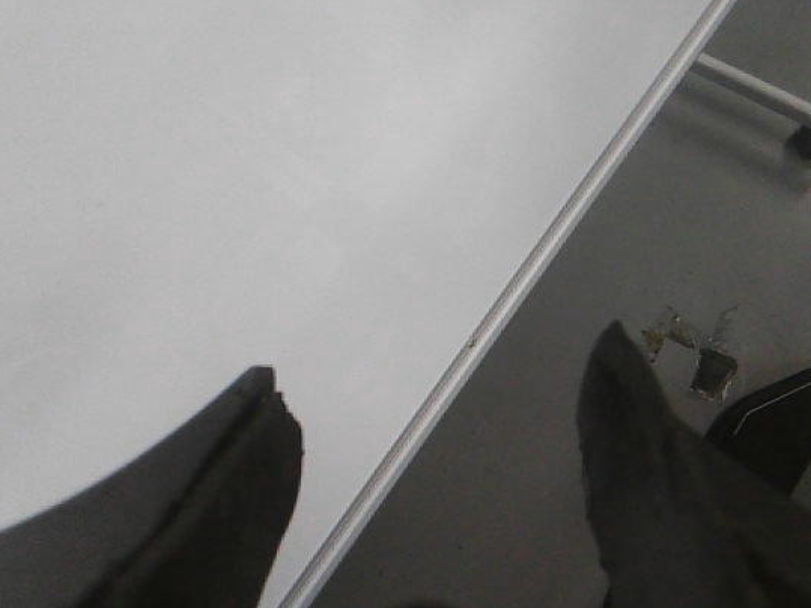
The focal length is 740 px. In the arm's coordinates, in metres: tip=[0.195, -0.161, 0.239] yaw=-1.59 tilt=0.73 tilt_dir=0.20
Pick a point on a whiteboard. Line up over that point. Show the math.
Whiteboard: at (301, 149)
Spot straight below the gripper: (547, 523)
Offset right in the picture: about -0.089 m
Offset up in the picture: about 0.145 m
Picture right, in the arm's axes = (cos(yaw), sin(yaw)) = (cos(-1.59), sin(-1.59)) = (-0.019, -1.000)
Picture up, in the arm's axes = (-sin(yaw), cos(yaw)) = (1.000, -0.019)
Move = offset right * picture right + offset up * picture up = -0.089 * (-0.019, -1.000) + 0.145 * (1.000, -0.019) = (0.147, 0.086) m
Goal = tip + move = (0.195, -0.161) + (0.147, 0.086) = (0.342, -0.075) m
Length of the move = sqrt(0.147^2 + 0.086^2) = 0.170 m
Lined up already (within 0.02 m)? 0.170 >= 0.02, so no
